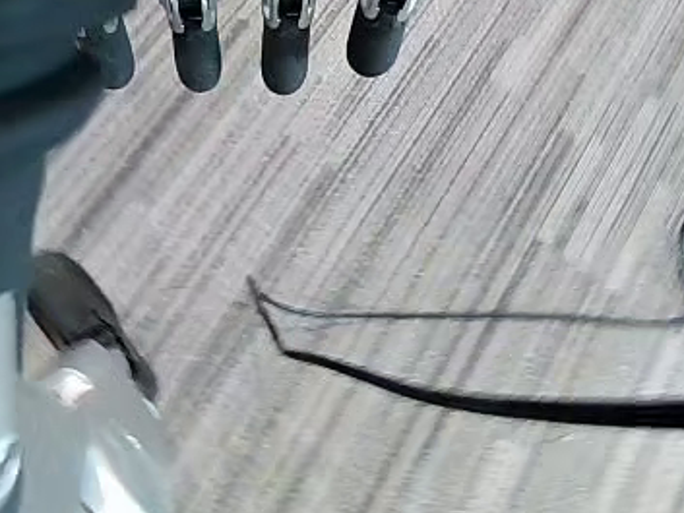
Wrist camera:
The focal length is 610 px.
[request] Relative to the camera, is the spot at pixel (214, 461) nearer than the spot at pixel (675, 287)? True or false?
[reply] True
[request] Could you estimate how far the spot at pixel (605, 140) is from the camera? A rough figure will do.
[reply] Approx. 32 inches
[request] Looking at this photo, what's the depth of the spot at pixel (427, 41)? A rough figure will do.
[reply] Approx. 29 inches
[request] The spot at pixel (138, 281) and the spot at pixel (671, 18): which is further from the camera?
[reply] The spot at pixel (671, 18)
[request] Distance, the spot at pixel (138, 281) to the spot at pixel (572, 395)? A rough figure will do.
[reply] Approx. 20 inches
